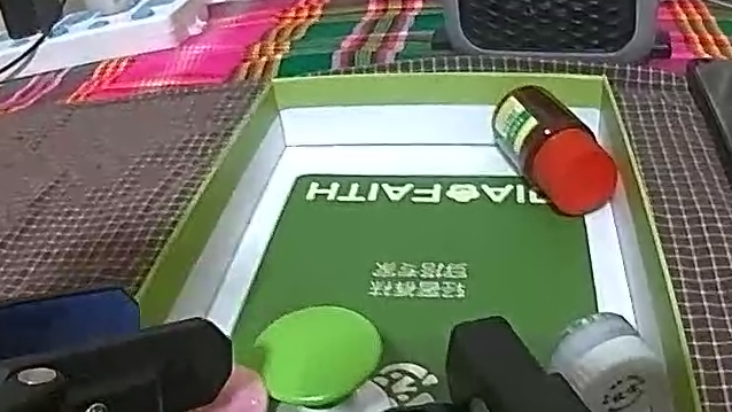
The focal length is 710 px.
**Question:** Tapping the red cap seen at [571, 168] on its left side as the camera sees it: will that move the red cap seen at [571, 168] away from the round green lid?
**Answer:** yes

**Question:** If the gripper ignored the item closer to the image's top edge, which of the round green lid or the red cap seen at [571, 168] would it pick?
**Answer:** the round green lid

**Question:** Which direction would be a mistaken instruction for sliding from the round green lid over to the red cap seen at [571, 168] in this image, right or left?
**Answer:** left

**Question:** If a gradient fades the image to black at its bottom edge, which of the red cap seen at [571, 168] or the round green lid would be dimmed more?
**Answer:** the round green lid

